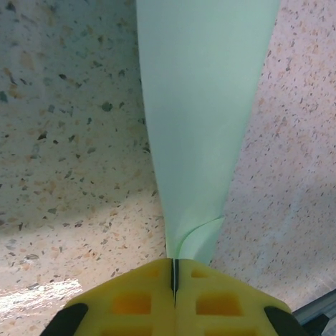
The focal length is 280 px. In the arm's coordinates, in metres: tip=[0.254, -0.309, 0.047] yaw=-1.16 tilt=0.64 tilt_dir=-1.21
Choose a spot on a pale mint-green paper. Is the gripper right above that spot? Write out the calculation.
Pale mint-green paper: pixel (200, 107)
Spot straight below the gripper: (124, 217)
Error right in the image ≈ 0.040 m
Error up in the image ≈ 0.042 m
Image right, in the arm's axes = (cos(yaw), sin(yaw)) = (cos(-1.16), sin(-1.16)) = (0.399, -0.917)
Image up, in the arm's axes = (-sin(yaw), cos(yaw)) = (0.917, 0.399)
Move = error right · image right + error up · image up = 0.040 · (0.399, -0.917) + 0.042 · (0.917, 0.399) = (0.054, -0.020) m
New position = tip + move = (0.254, -0.309) + (0.054, -0.020) = (0.308, -0.329) m
Length of the move = √(0.054² + (-0.020)²) = 0.058 m
Lined up (within 0.02 m)? 0.058 ≥ 0.02, so no
